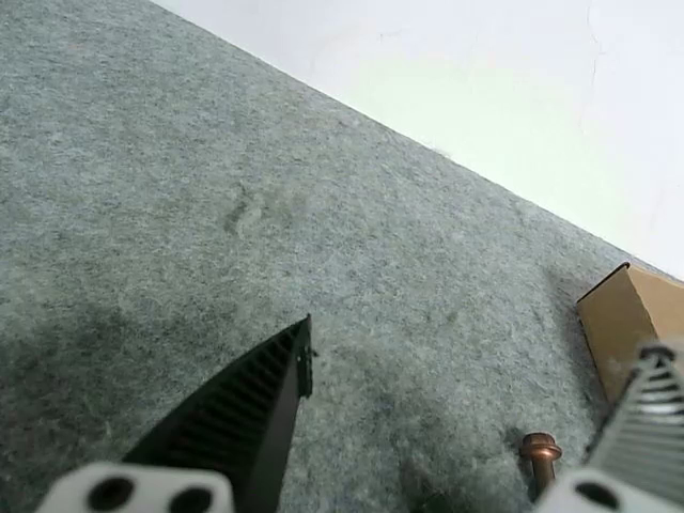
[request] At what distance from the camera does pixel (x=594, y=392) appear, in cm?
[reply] 30.6 centimetres
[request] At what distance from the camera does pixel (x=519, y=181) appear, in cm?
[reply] 45.1 centimetres
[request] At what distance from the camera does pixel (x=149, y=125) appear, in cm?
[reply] 31.1 centimetres
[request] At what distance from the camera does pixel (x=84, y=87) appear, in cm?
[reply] 31.1 centimetres
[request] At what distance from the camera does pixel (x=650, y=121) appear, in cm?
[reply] 39.4 centimetres
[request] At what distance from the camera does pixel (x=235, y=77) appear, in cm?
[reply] 39.4 centimetres
